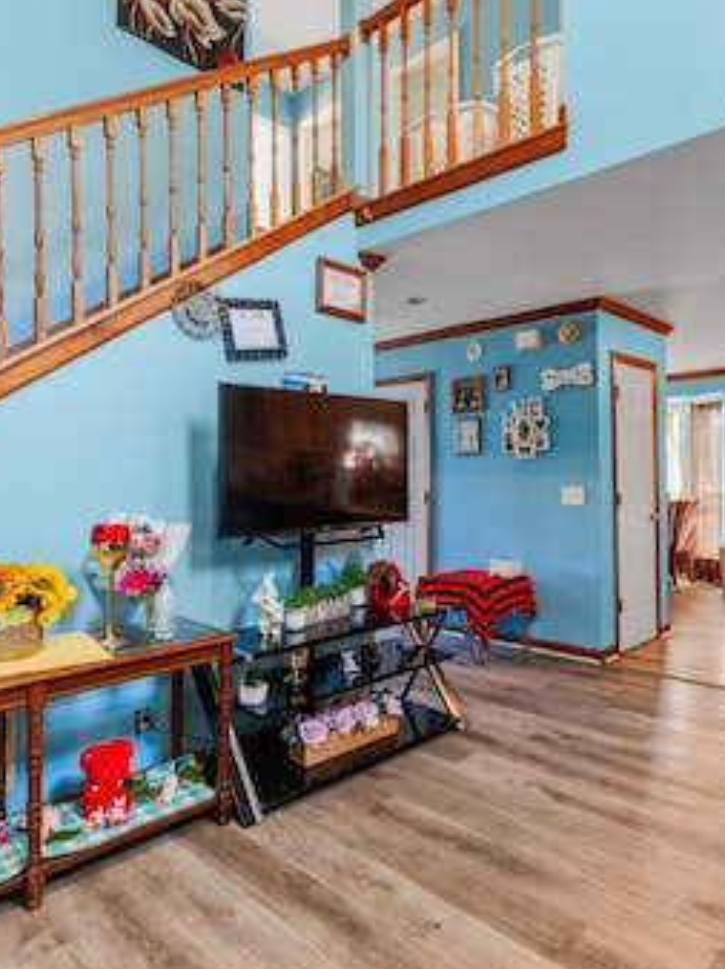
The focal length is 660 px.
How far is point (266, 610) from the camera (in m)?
2.613
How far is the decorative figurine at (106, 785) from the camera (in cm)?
212.1
